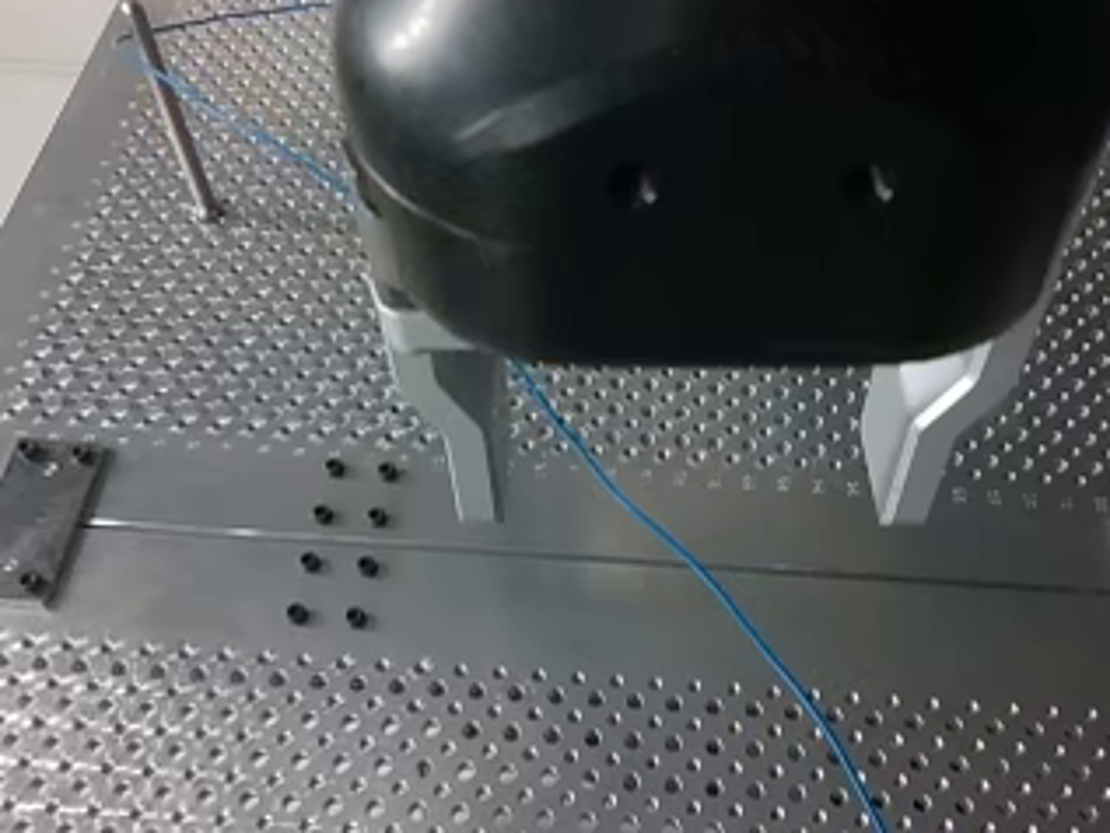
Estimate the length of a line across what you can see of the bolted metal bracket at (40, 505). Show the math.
True span ≈ 9.7 cm
Opposite edges: (1, 601), (66, 442)
Apparent span = √((66 − 1)² + (601 − 442)²) = 172 px
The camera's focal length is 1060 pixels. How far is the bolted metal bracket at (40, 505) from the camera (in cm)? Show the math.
Distance = focal length × true span ÷ apparent span = 1060 × 9.7 ÷ 172 = 59.8 cm
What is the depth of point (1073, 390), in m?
0.65
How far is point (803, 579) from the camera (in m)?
0.58
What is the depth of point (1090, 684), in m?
0.55
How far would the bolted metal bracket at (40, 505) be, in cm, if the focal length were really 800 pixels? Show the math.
Distance = focal length × true span ÷ apparent span = 800 × 9.7 ÷ 172 = 45.1 cm
